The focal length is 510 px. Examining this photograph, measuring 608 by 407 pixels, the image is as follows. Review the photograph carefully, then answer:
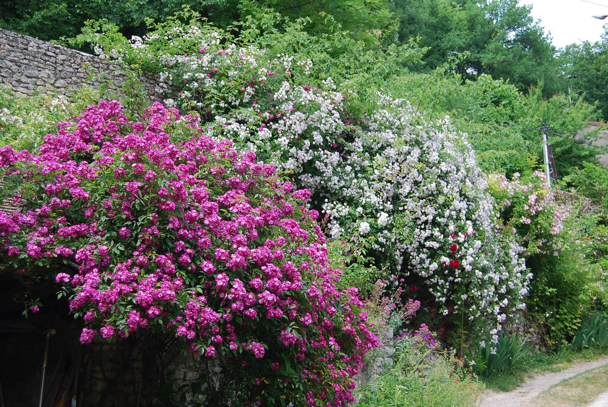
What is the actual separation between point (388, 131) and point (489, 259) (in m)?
2.91

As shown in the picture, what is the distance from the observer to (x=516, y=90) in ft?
72.6

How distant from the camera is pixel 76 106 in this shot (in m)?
6.86

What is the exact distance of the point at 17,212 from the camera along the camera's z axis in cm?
421

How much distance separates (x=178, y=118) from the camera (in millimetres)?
6273

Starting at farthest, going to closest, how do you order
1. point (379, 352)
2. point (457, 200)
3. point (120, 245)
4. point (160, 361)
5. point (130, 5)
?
point (130, 5) > point (457, 200) > point (379, 352) > point (160, 361) > point (120, 245)

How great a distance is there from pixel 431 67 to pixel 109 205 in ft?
76.6

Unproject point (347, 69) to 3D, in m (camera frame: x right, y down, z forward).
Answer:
(0.97, -2.99, 11.48)

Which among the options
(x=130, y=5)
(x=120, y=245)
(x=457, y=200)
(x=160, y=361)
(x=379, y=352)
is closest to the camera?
(x=120, y=245)

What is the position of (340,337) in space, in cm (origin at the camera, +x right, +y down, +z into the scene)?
(39, 145, 557)

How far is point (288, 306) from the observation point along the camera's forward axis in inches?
171

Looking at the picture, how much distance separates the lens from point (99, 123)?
5637 mm

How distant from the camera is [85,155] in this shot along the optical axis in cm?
541

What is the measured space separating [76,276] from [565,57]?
3488 cm

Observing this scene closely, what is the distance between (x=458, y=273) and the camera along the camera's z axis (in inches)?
348

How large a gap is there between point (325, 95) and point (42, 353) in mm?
5874

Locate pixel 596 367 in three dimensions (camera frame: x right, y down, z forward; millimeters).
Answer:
(6036, 3400, 10594)

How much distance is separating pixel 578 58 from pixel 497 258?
1142 inches

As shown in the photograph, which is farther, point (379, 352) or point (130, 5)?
point (130, 5)

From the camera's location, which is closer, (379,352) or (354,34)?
(379,352)

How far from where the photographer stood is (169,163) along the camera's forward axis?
449cm

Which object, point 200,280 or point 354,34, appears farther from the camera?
point 354,34

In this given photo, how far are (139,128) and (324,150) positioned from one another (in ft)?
12.8
